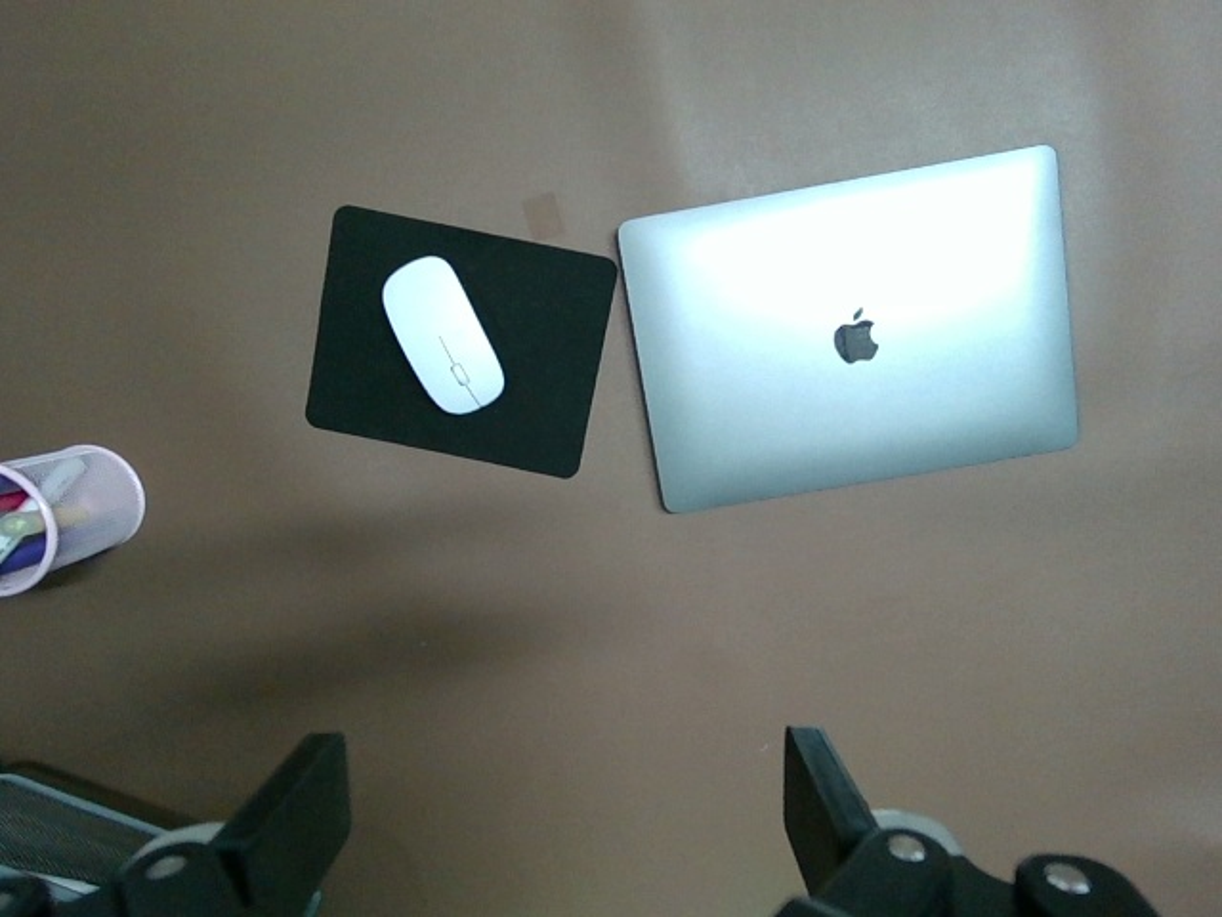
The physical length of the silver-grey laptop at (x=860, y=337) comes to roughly 0.30 meters.
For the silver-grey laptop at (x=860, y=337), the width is 0.21 meters.
